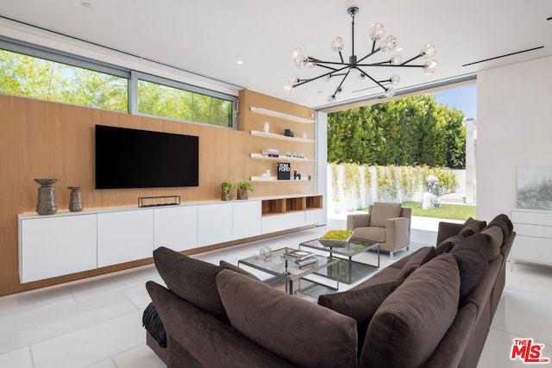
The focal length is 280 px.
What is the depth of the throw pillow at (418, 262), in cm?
164.6
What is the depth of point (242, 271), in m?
1.558
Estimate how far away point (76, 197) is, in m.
3.221
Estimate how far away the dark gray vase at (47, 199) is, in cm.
296.9
